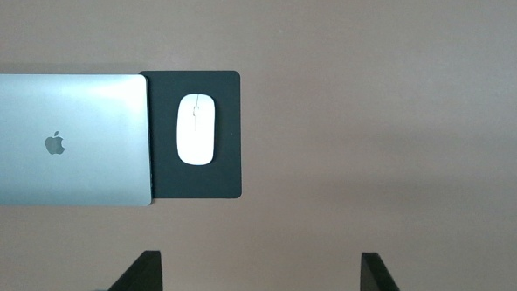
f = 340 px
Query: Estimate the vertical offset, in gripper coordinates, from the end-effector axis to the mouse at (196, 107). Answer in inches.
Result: 3.3 up
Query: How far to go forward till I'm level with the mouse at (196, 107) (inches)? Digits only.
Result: 14.8
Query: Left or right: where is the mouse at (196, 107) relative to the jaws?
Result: left
